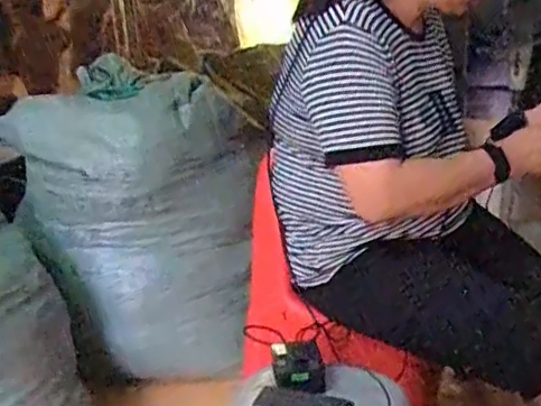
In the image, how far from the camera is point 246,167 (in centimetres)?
149.7

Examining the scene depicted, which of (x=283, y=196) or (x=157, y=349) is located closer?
(x=283, y=196)

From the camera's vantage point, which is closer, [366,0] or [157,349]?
[366,0]

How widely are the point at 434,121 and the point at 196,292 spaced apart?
68.4 cm

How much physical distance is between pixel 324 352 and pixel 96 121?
0.675 metres

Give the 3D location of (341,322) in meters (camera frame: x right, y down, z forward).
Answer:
(0.125, 0.210, 1.163)

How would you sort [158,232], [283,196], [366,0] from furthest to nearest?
1. [158,232]
2. [283,196]
3. [366,0]

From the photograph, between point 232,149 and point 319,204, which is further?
point 232,149

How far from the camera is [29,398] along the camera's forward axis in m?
1.154

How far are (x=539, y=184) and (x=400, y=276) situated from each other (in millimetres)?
275

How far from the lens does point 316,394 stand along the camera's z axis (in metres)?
0.925

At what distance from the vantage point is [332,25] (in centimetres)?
101.2

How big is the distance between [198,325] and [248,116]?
50.4 cm

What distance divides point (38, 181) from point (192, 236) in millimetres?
385

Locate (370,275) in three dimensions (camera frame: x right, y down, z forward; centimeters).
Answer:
(17.2, 12.4, 113.3)

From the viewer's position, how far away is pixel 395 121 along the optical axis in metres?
1.067

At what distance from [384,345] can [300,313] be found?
0.560 feet

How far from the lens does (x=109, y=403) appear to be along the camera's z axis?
1.587 meters

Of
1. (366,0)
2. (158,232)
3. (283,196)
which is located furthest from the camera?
(158,232)

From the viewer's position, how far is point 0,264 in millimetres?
1239

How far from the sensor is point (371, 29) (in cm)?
104.4

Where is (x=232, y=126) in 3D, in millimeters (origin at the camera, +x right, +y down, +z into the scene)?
(-87, -175, 1495)

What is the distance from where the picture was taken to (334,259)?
1.149 m
